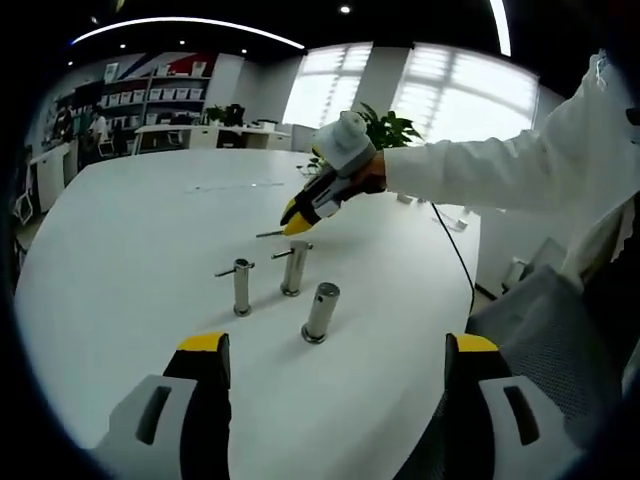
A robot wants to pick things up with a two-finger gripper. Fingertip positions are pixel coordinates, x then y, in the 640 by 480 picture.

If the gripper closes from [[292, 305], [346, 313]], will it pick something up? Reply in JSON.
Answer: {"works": true}

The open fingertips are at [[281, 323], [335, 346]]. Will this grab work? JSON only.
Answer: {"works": false, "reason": "misses"}

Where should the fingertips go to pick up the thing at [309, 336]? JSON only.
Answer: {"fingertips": [[296, 307], [342, 315]]}

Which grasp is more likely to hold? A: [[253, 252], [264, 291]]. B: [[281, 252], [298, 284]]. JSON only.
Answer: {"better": "B", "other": "blocked"}

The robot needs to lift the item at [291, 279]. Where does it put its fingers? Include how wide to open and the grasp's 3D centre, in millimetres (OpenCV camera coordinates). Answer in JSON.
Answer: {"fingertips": [[277, 259], [307, 277]], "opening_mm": 41, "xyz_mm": [-46, 27, 228]}

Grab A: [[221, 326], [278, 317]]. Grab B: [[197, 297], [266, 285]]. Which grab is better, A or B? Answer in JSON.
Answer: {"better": "B", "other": "misses"}

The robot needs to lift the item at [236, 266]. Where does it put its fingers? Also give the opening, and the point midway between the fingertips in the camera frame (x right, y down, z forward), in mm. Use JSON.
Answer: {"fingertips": [[225, 281], [250, 301]], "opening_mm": 35, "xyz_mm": [-90, 44, 178]}

